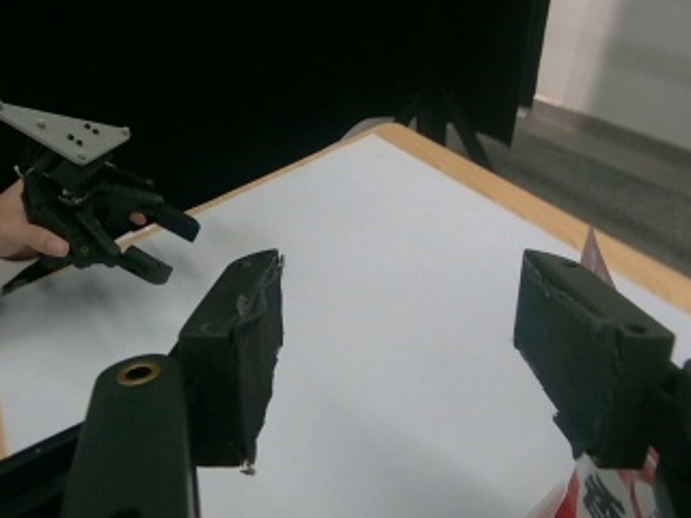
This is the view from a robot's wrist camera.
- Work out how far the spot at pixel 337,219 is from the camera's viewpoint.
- 20.7 in
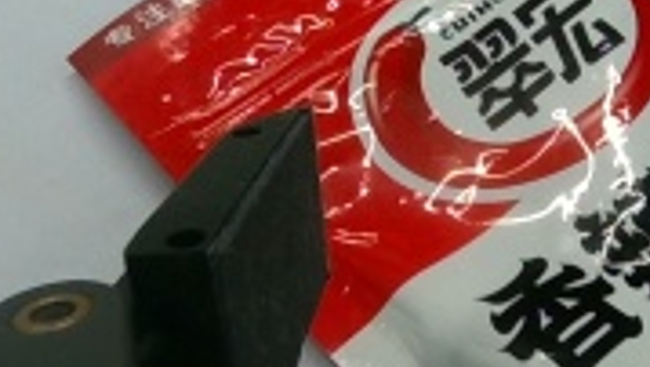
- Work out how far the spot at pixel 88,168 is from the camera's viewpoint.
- 7.4 in
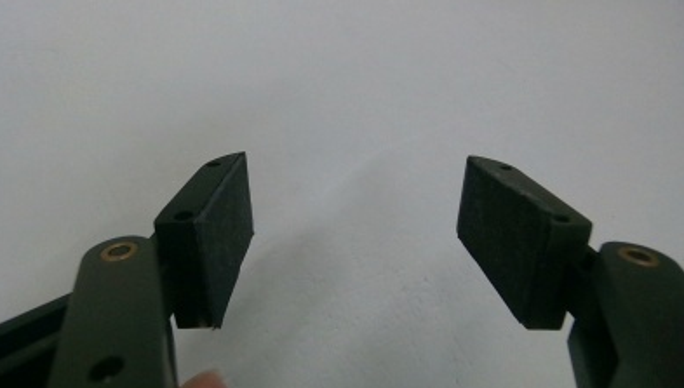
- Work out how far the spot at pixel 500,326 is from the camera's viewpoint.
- 5.3 in
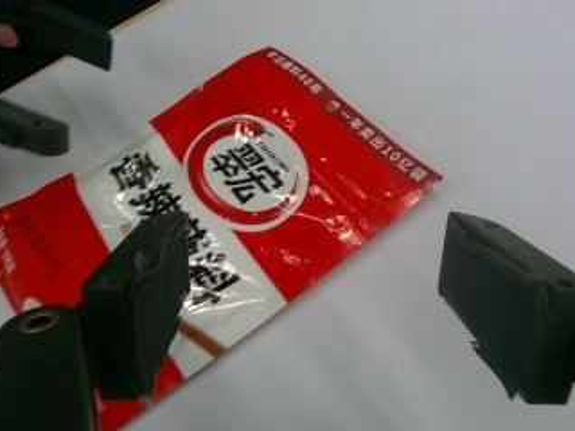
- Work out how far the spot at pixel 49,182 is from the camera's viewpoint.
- 10.1 in
